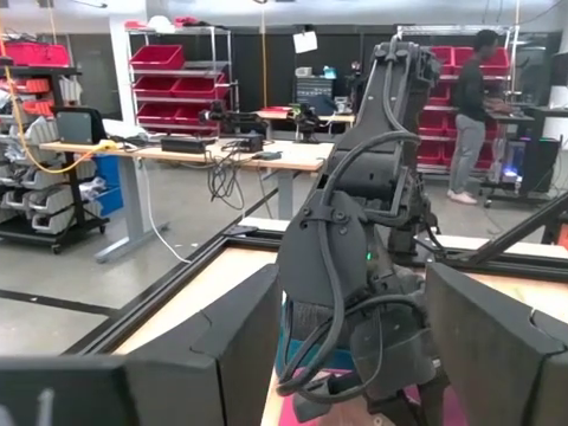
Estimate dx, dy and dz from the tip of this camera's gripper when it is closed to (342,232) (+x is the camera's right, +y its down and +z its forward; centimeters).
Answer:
(2.0, -0.7, 15.3)

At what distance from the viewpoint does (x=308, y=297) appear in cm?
26.1

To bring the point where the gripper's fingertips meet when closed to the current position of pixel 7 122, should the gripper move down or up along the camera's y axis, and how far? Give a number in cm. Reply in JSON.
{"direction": "up", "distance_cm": 66.5}

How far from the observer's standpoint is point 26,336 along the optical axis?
2.20 meters

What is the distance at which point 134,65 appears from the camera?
17.065ft

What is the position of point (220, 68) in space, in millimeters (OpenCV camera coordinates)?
(-803, -1871, 5050)

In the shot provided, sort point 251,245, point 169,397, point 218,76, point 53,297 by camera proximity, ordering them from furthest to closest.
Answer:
point 218,76 → point 53,297 → point 251,245 → point 169,397

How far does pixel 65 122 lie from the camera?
2.84m

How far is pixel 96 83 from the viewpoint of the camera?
5.30 meters

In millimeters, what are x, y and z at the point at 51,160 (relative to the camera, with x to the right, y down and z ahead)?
(-1714, -390, 3004)

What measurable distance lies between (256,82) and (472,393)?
5399 millimetres

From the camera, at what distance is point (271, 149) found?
246.9 cm

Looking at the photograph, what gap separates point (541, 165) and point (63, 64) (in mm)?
4252

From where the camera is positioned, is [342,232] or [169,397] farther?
[342,232]

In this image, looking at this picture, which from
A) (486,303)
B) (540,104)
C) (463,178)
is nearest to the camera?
(486,303)

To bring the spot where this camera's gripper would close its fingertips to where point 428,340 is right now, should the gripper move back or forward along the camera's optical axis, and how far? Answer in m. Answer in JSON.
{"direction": "forward", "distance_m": 0.154}

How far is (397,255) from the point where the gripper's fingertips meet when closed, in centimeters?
66.9

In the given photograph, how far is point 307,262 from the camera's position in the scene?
0.27 meters

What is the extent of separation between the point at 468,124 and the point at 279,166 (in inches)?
114.68

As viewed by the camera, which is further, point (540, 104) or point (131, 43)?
point (131, 43)

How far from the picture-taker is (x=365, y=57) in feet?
15.64

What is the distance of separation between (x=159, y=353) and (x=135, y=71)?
5.80 m

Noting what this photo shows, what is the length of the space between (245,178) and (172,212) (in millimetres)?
810

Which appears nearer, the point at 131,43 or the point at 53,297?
the point at 53,297

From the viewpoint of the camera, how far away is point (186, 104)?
16.833ft

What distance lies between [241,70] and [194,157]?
10.674 ft

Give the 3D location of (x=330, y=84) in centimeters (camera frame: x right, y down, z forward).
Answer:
(58.8, -159.2, 472.6)
